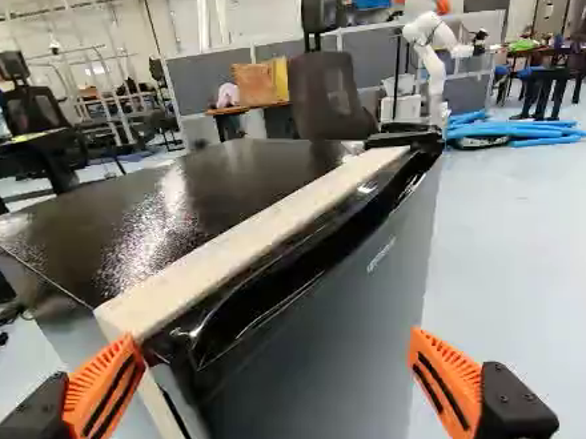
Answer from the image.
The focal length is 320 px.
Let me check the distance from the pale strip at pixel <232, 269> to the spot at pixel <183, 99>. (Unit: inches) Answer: Approx. 132.6 in
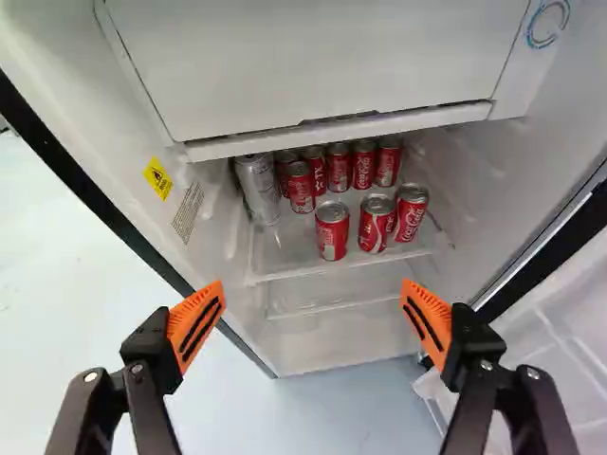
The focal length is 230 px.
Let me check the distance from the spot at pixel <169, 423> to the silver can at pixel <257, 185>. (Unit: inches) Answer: Approx. 14.9 in
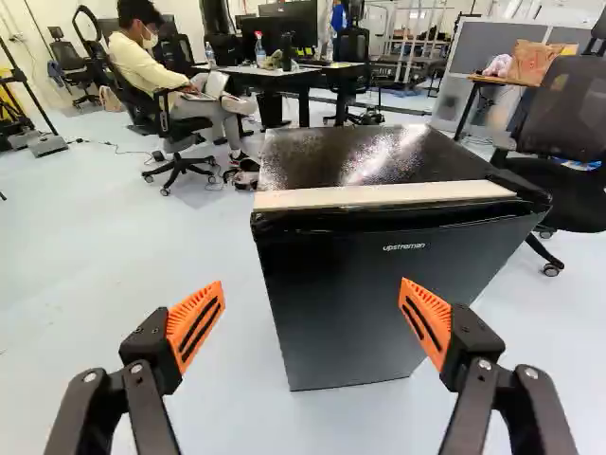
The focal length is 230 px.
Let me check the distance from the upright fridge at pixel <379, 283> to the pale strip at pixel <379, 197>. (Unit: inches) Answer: Approx. 6.6 in
